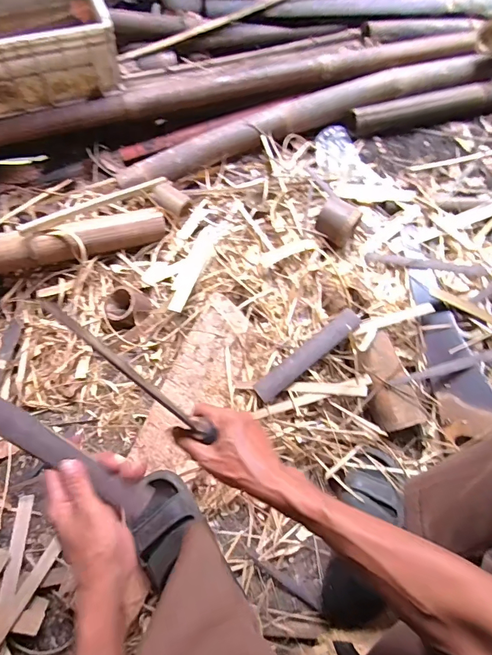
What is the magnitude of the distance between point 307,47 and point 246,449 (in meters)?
1.139

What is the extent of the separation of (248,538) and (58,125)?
0.988m

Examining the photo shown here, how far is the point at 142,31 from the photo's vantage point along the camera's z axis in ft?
3.460

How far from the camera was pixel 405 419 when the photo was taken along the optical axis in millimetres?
669

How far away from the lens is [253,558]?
0.638 metres

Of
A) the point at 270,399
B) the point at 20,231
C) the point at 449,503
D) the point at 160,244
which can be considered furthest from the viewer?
the point at 160,244

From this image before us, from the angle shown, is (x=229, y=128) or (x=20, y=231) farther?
(x=229, y=128)

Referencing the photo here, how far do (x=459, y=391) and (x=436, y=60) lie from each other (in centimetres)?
86.8

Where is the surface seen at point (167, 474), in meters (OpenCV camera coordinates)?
(-0.124, 0.230, 0.620)

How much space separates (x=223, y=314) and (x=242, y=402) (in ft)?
0.562

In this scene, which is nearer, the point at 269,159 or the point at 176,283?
the point at 176,283

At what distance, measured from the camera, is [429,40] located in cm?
98.6

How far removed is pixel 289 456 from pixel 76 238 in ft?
1.916

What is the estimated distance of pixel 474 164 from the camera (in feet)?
3.299

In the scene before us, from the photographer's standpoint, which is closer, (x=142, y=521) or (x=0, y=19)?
(x=142, y=521)

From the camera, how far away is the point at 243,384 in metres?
0.700

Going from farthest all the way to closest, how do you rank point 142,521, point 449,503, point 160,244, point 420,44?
1. point 420,44
2. point 160,244
3. point 142,521
4. point 449,503

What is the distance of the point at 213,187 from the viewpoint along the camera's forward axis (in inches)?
38.22

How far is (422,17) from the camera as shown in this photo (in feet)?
3.613

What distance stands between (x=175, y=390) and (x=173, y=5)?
111.7 centimetres

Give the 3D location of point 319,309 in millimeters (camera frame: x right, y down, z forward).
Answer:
(140, -35, 757)

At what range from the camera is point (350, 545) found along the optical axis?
36.0 cm

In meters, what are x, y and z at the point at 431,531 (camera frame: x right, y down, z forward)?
(0.219, 0.241, 0.467)
